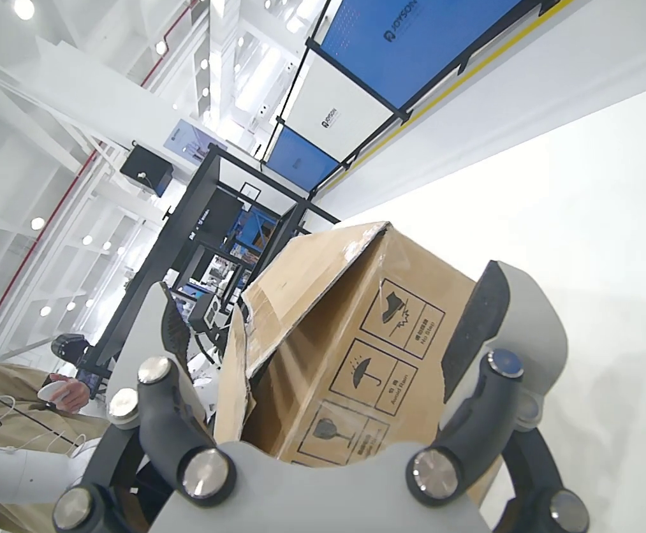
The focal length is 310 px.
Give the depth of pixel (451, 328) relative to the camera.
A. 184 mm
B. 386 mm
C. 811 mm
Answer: A
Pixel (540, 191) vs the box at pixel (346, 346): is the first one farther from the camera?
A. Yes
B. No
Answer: A
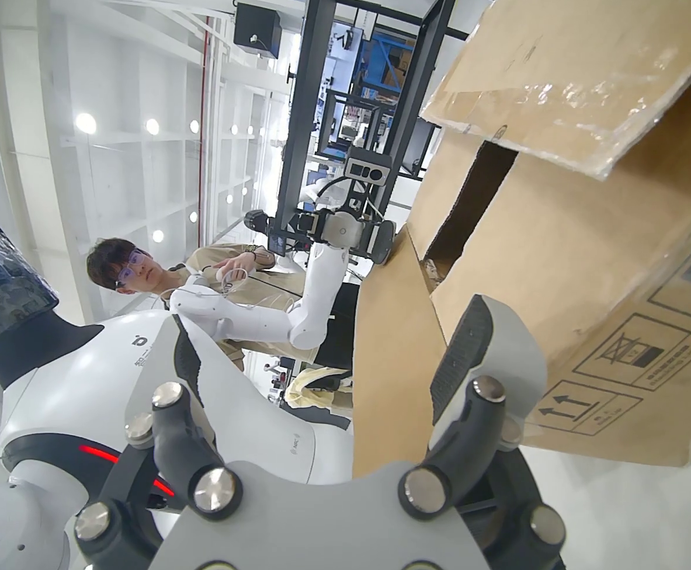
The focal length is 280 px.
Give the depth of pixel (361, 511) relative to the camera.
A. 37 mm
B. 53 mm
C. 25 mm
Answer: B
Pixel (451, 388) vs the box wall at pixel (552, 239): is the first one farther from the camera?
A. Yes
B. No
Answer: B
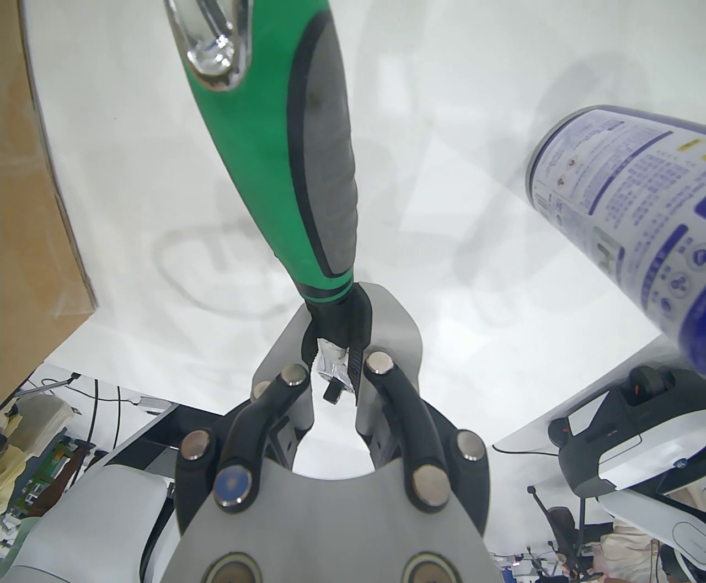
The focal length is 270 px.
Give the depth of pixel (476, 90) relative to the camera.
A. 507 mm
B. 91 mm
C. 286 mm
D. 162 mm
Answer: B
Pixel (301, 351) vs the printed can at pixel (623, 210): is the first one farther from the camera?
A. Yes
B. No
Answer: A
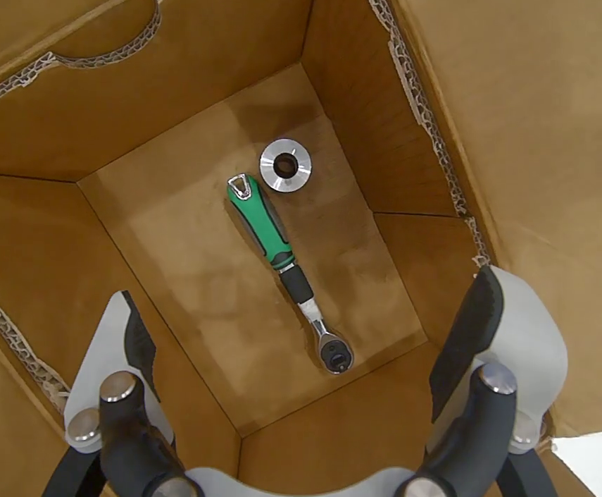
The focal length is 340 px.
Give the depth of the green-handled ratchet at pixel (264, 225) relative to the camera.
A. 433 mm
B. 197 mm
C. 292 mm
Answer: C
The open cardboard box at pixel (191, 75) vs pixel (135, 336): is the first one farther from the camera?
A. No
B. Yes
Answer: B
